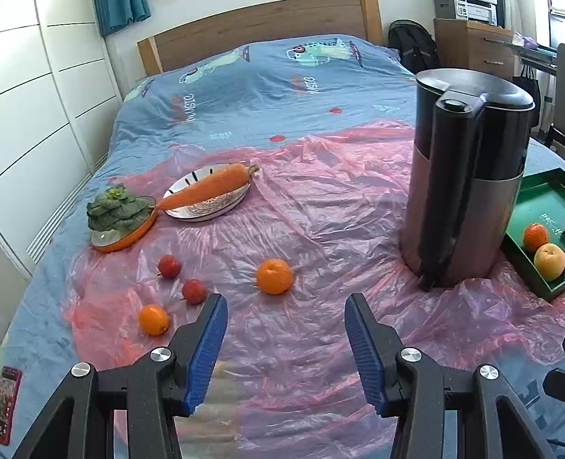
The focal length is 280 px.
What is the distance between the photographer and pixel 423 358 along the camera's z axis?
2.84 inches

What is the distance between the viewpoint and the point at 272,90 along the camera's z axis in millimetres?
1061

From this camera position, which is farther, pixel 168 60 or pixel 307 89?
pixel 168 60

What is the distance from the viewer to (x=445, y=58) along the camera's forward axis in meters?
1.445

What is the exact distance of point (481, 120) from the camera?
6.69 inches

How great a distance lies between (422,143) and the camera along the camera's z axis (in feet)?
0.823

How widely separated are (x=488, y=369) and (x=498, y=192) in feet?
0.740

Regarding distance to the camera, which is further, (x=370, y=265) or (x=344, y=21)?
(x=344, y=21)

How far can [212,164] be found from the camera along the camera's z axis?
2.127ft

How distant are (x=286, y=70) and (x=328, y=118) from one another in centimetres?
49.8

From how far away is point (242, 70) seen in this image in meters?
1.074

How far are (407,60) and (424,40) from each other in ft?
0.798

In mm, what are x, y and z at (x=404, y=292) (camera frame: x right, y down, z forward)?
(145, 75, 306)

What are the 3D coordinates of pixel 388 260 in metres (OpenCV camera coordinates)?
(0.140, 0.041, 0.352)

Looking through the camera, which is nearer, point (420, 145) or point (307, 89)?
point (420, 145)

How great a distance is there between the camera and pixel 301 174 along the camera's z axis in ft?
1.776

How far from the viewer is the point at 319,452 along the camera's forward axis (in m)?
0.193

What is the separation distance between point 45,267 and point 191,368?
0.692 m

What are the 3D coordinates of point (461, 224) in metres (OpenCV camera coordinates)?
(0.184, -0.006, 0.247)

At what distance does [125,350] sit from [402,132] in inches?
28.15

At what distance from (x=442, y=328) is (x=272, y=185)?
0.386 m

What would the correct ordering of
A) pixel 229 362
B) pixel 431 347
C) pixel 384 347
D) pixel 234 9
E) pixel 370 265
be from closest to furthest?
pixel 384 347 < pixel 431 347 < pixel 229 362 < pixel 370 265 < pixel 234 9

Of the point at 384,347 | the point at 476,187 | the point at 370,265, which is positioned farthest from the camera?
the point at 370,265
